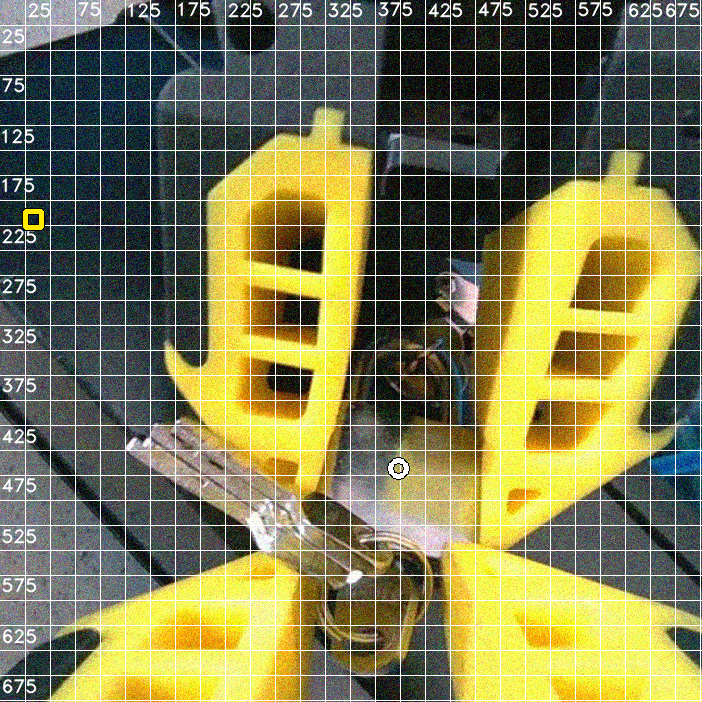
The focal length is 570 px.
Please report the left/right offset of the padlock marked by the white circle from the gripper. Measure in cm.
Probably 0.3 cm to the right.

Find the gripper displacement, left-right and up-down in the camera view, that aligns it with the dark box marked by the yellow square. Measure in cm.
I'd say 7.0 cm to the left and 4.6 cm up.

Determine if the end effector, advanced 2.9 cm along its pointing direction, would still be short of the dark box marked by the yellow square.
Yes

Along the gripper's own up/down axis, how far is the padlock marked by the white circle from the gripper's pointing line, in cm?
That's 1.6 cm up, gripper frame.

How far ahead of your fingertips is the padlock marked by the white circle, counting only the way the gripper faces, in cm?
0.6 cm forward.

